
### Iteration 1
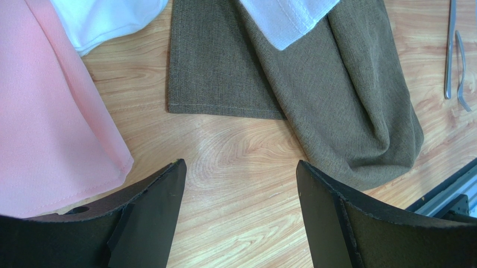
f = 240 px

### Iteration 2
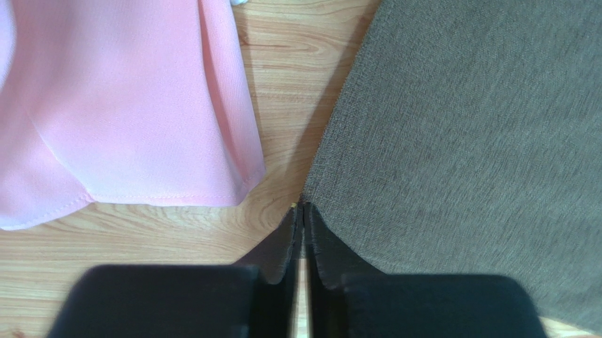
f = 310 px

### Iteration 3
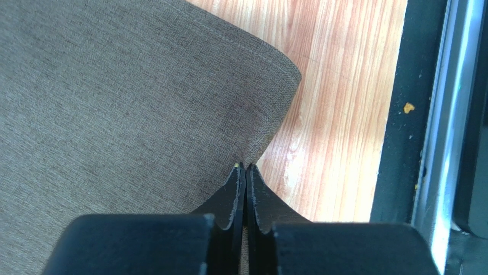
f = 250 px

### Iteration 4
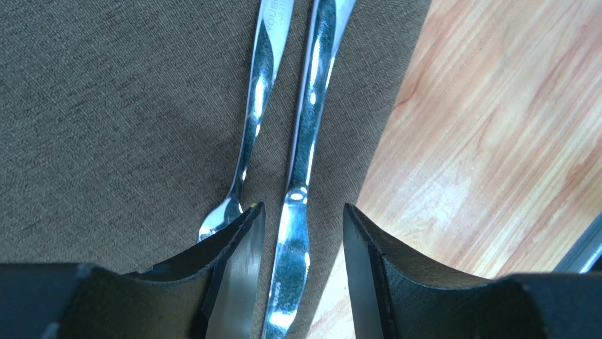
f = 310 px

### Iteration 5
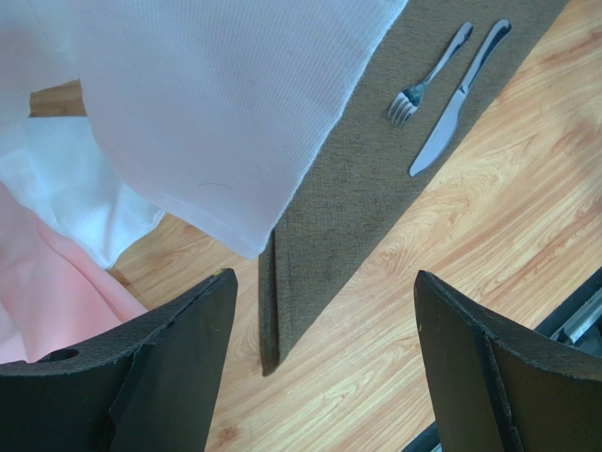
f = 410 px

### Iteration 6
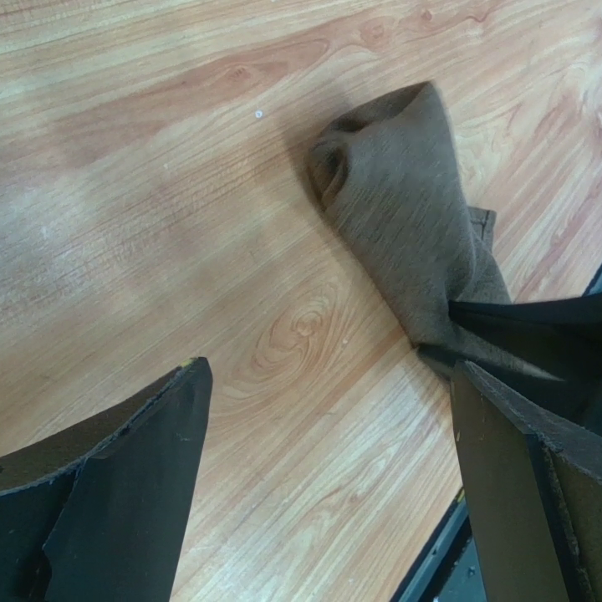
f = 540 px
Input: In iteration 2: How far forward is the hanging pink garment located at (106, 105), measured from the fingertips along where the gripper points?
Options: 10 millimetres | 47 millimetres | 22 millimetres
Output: 22 millimetres
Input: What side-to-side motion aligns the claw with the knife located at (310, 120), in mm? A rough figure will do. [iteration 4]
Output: Right 3 millimetres
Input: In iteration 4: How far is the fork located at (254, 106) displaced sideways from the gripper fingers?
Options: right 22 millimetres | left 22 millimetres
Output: left 22 millimetres
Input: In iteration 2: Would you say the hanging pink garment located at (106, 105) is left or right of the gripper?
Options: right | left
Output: left
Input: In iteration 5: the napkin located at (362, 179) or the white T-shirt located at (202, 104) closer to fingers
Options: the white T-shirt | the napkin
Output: the white T-shirt
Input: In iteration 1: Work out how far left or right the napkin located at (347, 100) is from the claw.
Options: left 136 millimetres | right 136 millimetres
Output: right 136 millimetres
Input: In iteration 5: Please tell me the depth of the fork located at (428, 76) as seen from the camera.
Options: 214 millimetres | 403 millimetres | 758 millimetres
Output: 403 millimetres
